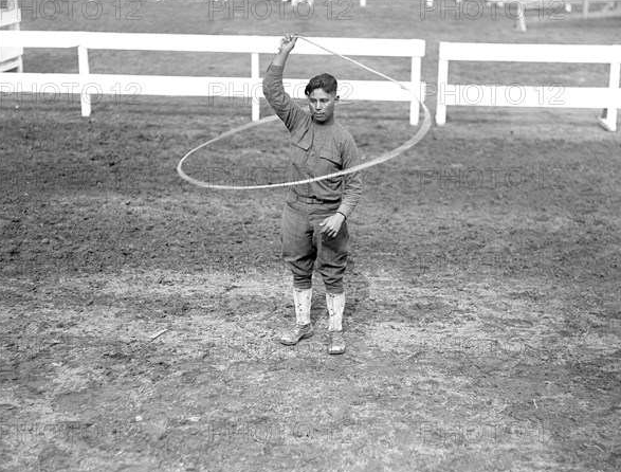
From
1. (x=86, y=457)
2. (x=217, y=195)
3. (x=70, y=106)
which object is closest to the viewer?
(x=86, y=457)

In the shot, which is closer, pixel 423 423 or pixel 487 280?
pixel 423 423

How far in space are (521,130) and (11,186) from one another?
7.69 m

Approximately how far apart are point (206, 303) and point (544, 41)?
17.8m

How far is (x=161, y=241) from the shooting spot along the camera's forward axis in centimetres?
947

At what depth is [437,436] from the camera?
227 inches

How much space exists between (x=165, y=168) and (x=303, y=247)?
18.5 feet

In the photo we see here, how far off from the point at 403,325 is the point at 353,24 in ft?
63.2

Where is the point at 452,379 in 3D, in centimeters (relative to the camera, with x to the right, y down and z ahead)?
(102, 103, 658)

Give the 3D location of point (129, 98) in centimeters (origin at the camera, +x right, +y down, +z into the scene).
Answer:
(-304, -231, 1541)

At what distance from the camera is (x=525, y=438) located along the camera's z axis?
577 cm

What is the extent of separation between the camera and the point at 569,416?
19.9 feet

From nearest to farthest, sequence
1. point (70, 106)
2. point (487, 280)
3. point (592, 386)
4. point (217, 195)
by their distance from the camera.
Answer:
point (592, 386) < point (487, 280) < point (217, 195) < point (70, 106)

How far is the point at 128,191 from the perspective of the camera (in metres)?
11.1

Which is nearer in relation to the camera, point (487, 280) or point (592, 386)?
point (592, 386)

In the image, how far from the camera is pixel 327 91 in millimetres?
6403

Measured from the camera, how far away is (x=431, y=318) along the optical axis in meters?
7.71

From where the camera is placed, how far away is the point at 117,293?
8.09m

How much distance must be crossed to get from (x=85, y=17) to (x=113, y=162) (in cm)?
1365

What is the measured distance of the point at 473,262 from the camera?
30.0ft

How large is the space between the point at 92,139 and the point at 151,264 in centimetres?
474

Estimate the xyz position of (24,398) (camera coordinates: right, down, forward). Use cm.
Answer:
(-191, 108, 612)

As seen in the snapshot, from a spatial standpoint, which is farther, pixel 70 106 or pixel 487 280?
pixel 70 106
